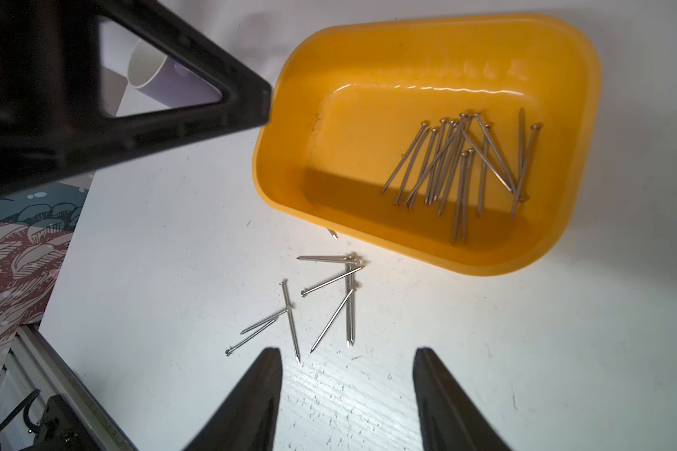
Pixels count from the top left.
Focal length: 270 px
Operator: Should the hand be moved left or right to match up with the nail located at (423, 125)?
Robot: right
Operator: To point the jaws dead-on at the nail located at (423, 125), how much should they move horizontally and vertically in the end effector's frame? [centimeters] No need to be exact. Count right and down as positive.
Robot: [7, -4]
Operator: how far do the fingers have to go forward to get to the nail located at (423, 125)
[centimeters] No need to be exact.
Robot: 20
